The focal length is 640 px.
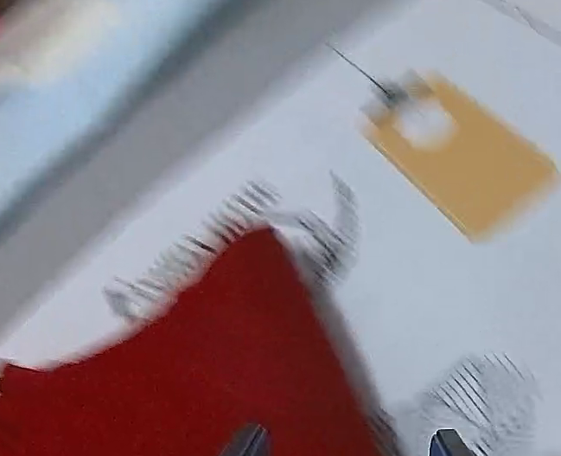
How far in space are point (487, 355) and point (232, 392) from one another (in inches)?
4.41

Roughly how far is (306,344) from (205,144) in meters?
0.21

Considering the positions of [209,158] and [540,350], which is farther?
[209,158]

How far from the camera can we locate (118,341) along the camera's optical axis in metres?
0.34

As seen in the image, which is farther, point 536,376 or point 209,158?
point 209,158

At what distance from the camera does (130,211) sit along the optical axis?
1.450 feet

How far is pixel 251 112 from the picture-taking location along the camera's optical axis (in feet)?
1.43

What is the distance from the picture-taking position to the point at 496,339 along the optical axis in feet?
0.88

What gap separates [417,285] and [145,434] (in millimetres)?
149

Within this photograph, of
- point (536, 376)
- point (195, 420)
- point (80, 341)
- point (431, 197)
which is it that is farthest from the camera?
point (80, 341)

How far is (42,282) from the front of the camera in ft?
1.49

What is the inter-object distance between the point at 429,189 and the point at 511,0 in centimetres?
15.1

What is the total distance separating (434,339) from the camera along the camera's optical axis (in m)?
0.28

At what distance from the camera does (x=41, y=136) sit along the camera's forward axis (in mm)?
539

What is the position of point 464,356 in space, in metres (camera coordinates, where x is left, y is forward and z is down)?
(-0.080, 0.271, 0.055)

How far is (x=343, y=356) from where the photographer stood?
301 mm

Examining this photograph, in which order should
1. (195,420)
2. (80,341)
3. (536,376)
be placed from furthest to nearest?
(80,341) → (195,420) → (536,376)

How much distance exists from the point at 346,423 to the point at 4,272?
34.6 cm

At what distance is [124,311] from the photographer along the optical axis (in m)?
0.39

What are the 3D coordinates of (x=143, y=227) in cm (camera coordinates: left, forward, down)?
(9.1, 42.5, -0.2)

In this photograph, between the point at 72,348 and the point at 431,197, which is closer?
the point at 431,197

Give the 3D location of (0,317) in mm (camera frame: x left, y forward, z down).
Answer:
(215, 461, 63)

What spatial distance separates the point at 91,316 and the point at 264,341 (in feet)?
0.56
